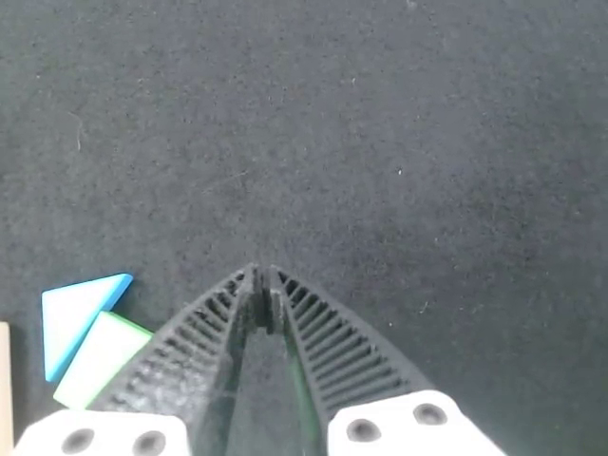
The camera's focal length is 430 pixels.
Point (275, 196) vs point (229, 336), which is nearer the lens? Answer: point (229, 336)
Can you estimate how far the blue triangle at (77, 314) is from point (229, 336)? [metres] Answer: 0.096 metres
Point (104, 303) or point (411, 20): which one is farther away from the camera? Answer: point (411, 20)
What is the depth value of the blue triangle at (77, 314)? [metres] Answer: 0.168 metres
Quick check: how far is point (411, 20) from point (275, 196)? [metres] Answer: 0.101 metres
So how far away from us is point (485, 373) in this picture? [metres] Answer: 0.157 metres
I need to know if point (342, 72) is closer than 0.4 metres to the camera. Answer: yes
